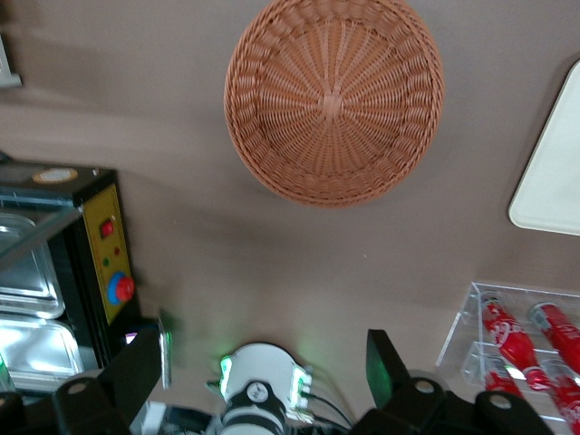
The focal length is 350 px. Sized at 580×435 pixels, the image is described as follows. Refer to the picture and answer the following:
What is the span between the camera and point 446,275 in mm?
640

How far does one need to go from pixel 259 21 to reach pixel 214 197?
0.28 m

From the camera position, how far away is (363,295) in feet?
2.22

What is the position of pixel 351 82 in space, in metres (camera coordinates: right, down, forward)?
(0.084, -0.200, 0.503)

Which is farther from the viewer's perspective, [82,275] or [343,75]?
[82,275]

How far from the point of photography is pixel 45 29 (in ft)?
1.67

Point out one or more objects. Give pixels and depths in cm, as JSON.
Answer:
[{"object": "basket", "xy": [334, 101], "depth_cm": 51.3}]

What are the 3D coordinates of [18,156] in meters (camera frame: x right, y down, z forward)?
(-0.470, -0.113, 0.599)

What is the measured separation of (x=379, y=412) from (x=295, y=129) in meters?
0.49

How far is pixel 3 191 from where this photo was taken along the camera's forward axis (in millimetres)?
494

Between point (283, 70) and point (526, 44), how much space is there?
33.0 cm

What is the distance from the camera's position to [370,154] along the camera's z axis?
543 millimetres

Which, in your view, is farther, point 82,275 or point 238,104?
point 82,275

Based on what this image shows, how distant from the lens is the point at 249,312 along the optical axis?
715mm

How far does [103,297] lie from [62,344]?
12.9 cm

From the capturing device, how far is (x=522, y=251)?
608 millimetres

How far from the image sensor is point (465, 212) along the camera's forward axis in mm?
584

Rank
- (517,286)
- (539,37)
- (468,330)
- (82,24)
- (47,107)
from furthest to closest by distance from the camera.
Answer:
(468,330), (517,286), (47,107), (82,24), (539,37)
